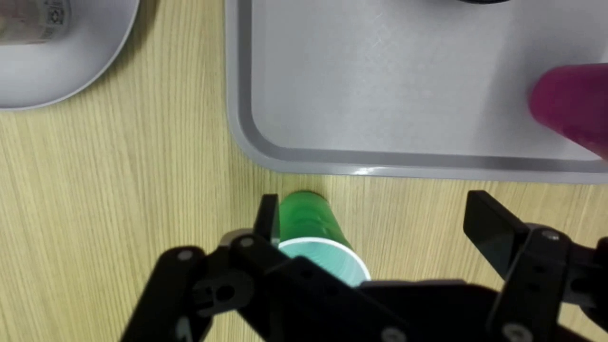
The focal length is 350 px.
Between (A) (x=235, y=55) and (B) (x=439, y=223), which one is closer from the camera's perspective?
(A) (x=235, y=55)

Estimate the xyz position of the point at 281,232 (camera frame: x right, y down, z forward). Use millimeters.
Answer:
(-19, 49, 259)

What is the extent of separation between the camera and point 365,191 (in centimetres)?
35.3

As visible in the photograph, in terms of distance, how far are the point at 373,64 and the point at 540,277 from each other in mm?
253

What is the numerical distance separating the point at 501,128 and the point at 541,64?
64mm

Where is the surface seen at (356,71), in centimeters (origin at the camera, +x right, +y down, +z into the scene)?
(4.4, -8.5, 31.1)

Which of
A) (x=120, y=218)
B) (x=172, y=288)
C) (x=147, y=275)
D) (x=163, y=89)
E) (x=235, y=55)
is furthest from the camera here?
(x=147, y=275)

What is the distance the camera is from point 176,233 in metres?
0.36

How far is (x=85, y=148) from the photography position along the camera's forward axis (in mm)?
327

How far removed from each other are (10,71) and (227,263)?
0.31m

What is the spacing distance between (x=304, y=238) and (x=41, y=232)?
296mm

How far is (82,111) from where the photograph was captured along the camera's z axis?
0.32 m

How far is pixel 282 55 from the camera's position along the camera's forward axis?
30.4 centimetres

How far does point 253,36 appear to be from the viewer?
0.976ft

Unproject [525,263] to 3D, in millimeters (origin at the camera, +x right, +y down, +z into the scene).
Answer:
(58, 26, 92)

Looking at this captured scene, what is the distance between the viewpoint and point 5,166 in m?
0.33

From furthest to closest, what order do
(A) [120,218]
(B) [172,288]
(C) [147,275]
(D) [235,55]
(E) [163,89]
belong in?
(C) [147,275]
(A) [120,218]
(E) [163,89]
(D) [235,55]
(B) [172,288]

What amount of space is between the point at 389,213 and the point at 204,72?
228mm

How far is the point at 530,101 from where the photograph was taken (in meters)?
0.33

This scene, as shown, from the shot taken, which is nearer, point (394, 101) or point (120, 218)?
point (394, 101)

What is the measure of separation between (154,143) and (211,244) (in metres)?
0.12

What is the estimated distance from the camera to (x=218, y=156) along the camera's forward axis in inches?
13.19

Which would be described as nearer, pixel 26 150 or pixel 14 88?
pixel 14 88
